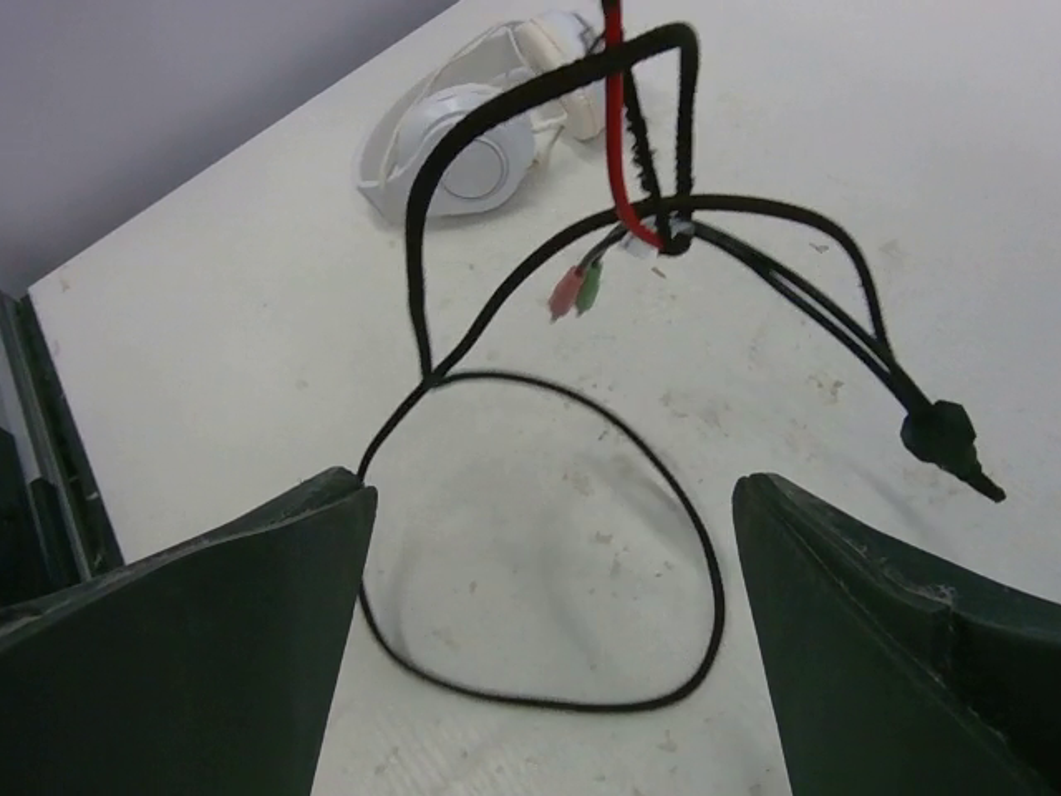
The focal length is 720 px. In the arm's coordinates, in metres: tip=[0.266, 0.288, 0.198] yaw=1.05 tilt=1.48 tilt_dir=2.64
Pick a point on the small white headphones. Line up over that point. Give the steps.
Small white headphones: at (528, 48)
Spot straight below the gripper: (670, 692)
Offset right in the image ≈ -0.051 m
Offset up in the image ≈ 0.396 m
Image right, in the arm's axes = (cos(yaw), sin(yaw)) = (cos(1.05), sin(1.05)) = (0.498, 0.867)
Image up, in the arm's axes = (-sin(yaw), cos(yaw)) = (-0.867, 0.498)
Move = offset right × image right + offset up × image up = -0.051 × (0.498, 0.867) + 0.396 × (-0.867, 0.498) = (-0.369, 0.153) m
Goal = tip + move = (0.266, 0.288) + (-0.369, 0.153) = (-0.103, 0.441) m
Distance to move = √((-0.369)² + 0.153²) = 0.399 m
Lined up before the move (within 0.02 m)? 0.399 ≥ 0.02, so no
